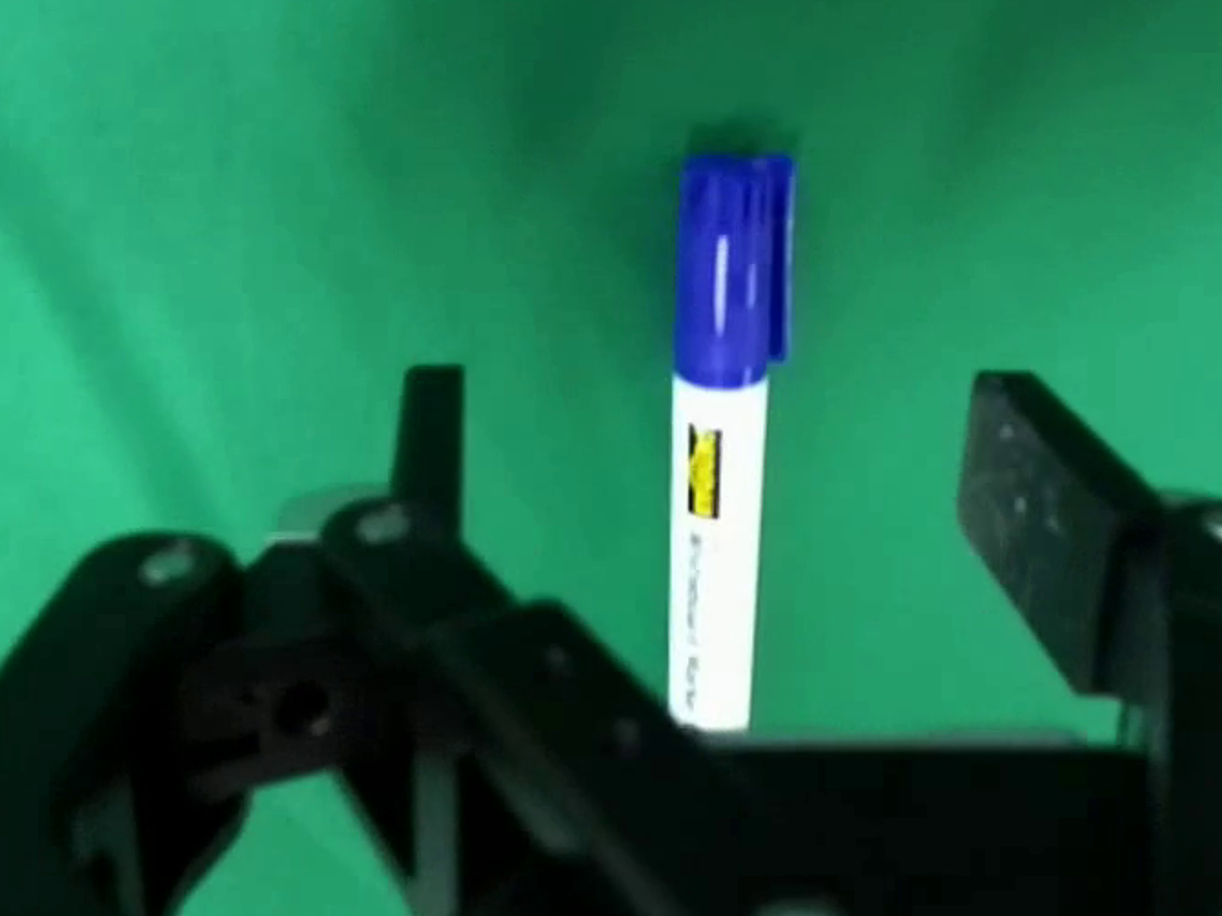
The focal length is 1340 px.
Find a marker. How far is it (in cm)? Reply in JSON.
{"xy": [720, 554], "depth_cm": 24.0}
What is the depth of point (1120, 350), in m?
0.243
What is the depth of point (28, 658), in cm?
10.2
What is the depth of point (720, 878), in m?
0.072
